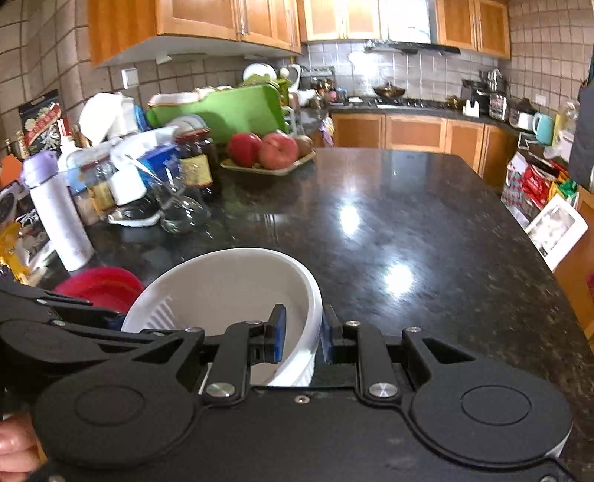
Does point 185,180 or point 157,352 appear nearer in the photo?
point 157,352

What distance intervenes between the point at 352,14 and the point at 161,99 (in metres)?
2.290

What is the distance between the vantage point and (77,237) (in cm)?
32.5

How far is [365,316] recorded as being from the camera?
240 mm

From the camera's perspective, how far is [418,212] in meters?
0.384

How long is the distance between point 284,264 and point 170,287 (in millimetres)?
80

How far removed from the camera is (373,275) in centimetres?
28.4

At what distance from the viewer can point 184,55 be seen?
1.015m

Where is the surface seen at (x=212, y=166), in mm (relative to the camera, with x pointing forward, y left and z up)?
(446, 157, 132)

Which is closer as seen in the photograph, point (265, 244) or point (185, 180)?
point (265, 244)

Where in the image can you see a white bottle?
[59, 218]

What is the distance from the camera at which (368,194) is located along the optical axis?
0.439 meters

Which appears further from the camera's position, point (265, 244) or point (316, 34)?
point (316, 34)

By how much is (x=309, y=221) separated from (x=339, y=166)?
224mm

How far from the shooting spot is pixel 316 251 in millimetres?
327

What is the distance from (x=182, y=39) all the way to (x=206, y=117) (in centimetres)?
40.3

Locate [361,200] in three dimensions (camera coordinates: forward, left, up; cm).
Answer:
(42.5, -9.0, 6.8)

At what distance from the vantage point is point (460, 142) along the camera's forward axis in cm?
215.8
